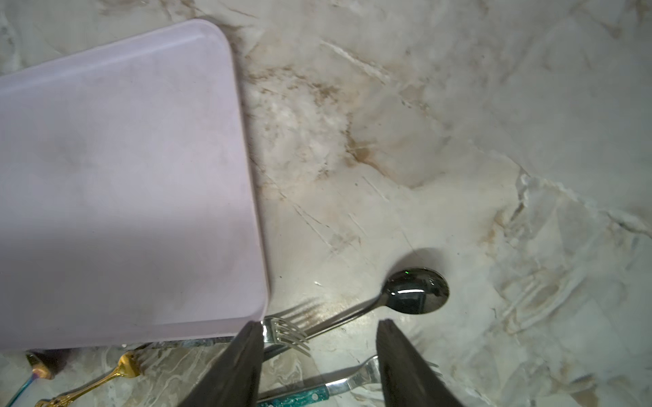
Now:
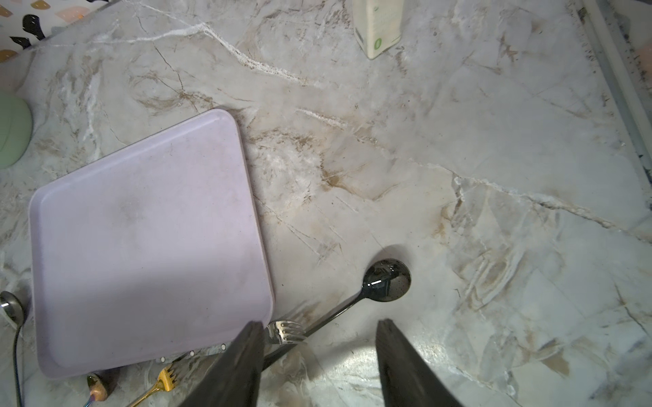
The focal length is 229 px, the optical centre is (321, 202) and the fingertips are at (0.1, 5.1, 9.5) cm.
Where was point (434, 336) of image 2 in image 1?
[456, 355]
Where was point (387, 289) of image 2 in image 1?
[422, 304]
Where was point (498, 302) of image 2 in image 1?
[539, 328]
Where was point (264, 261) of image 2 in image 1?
[259, 245]
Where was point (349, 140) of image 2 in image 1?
[391, 100]
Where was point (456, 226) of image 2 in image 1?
[510, 235]
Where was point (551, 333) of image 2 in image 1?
[589, 368]
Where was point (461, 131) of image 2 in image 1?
[544, 113]
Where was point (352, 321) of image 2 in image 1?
[364, 329]
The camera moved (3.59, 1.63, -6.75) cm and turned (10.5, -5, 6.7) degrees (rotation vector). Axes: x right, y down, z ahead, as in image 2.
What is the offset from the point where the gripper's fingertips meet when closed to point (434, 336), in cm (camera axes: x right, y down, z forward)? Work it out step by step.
Match in image 1: (456, 355)
Lens distortion: small
Without the rotation = (456, 355) rotated by (-10.5, 5, -6.7) degrees = (534, 416)
Parallax in x = 534 − 434 = 100 px
Pixels from centre = 534 − 321 = 213 px
Depth = (focal length × move right − pixels from centre × move ahead) ÷ parallax = (229 × 3.59 − 213 × (-6.75)) ÷ 100 = (822.11 − (-1437.75)) ÷ 100 = 2259.86 ÷ 100 = 22.6 cm
Right of the camera ≈ 11.2 cm
Down from the camera ≈ 12.4 cm
From the fingertips = (right, down, depth) − fingertips = (11.2, 12.4, 22.6) − (0.1, 5.1, 9.5) = (11.1, 7.3, 13.1) cm
Between the fingers? no
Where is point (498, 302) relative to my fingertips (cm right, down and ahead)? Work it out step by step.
Match in image 1: (539, 328)
Lens distortion: small
Without the rotation = (539, 328) rotated by (-10.5, 5, -6.7) degrees = (634, 372)
Parallax in x = 634 − 498 = 136 px
Pixels from centre = 634 − 321 = 313 px
Depth = (focal length × move right − pixels from centre × move ahead) ÷ parallax = (229 × 3.59 − 313 × (-6.75)) ÷ 136 = (822.11 − (-2112.75)) ÷ 136 = 2934.86 ÷ 136 = 21.6 cm
Right of the camera ≈ 16.8 cm
Down from the camera ≈ 8.8 cm
From the fingertips = (right, down, depth) − fingertips = (16.8, 8.8, 21.6) − (0.1, 5.1, 9.5) = (16.7, 3.7, 12.1) cm
Between the fingers? no
